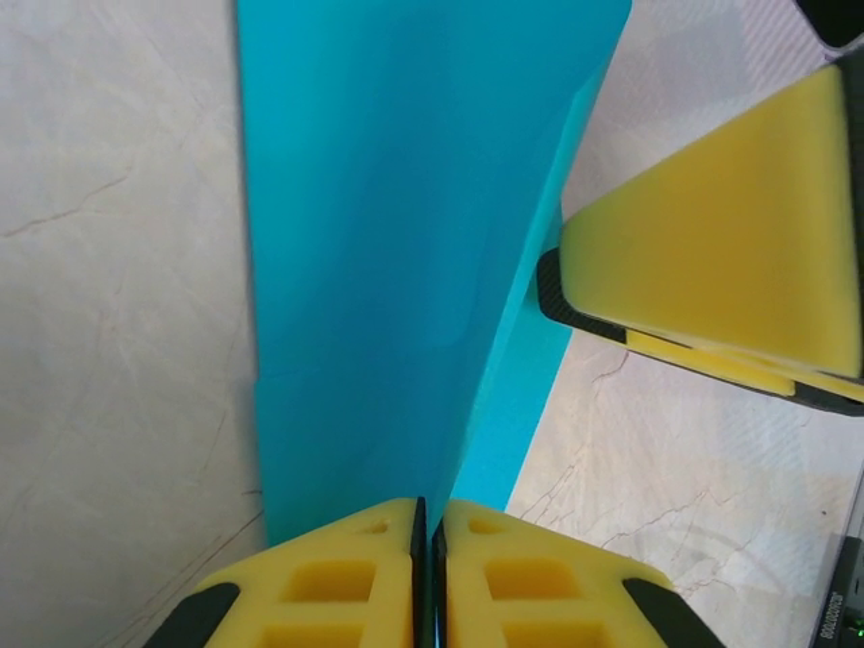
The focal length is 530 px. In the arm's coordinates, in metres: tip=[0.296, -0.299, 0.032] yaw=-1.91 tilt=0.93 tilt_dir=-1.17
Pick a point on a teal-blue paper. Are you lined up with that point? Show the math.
Teal-blue paper: pixel (415, 127)
Going straight down, the gripper lands at: (377, 513)
Gap right in the image ~ 0.007 m
Gap up in the image ~ 0.080 m
Image right, in the arm's axes = (cos(yaw), sin(yaw)) = (cos(-1.91), sin(-1.91)) = (-0.333, -0.943)
Image up, in the arm's axes = (-sin(yaw), cos(yaw)) = (0.943, -0.333)
Move = gap right * image right + gap up * image up = 0.007 * (-0.333, -0.943) + 0.080 * (0.943, -0.333) = (0.073, -0.033) m
Target = tip + move = (0.296, -0.299) + (0.073, -0.033) = (0.369, -0.332) m
Length of the move = sqrt(0.073**2 + (-0.033)**2) = 0.080 m
Lined up (within 0.02 m)? 0.080 >= 0.02, so no
